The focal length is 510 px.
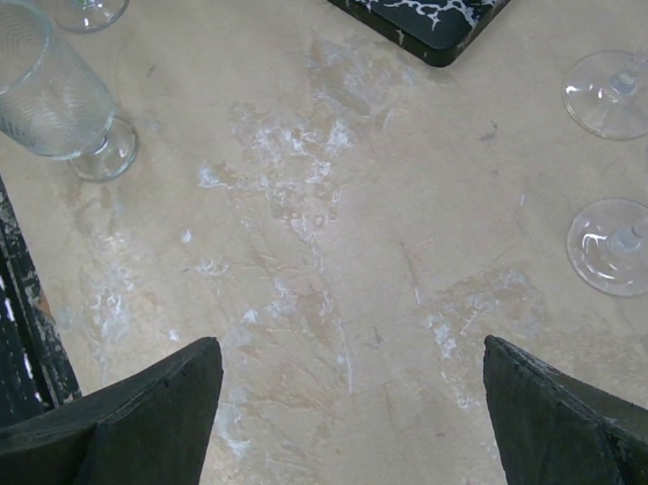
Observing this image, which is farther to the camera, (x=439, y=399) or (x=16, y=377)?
(x=16, y=377)

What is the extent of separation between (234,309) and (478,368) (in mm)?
165

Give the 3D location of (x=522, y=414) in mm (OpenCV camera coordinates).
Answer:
(44, 39, 108)

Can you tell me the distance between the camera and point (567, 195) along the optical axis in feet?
1.107

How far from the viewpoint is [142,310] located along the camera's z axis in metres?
0.355

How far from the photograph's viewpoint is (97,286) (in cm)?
36.5

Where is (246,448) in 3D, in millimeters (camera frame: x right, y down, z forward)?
(-48, 130, 314)

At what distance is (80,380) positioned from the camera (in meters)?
0.345

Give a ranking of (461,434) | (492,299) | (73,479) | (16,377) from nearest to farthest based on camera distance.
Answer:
(73,479)
(461,434)
(492,299)
(16,377)

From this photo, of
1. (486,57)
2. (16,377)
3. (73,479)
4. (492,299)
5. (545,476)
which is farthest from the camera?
(486,57)

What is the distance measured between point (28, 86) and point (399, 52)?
0.252 m

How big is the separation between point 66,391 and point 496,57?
15.40 inches

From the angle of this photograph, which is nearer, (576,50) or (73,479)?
(73,479)

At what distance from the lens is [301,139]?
1.247 feet

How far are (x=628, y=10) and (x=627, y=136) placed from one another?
11.0 cm

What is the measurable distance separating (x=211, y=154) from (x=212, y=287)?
103mm

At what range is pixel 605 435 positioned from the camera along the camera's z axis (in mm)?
72

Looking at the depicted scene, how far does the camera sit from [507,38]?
38.4 centimetres

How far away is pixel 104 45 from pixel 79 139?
0.136m

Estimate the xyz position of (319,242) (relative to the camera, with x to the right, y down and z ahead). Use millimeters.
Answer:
(-3, 0, 352)

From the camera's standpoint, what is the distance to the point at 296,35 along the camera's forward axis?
41.2 cm

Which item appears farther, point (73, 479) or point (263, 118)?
point (263, 118)

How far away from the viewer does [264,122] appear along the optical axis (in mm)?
389
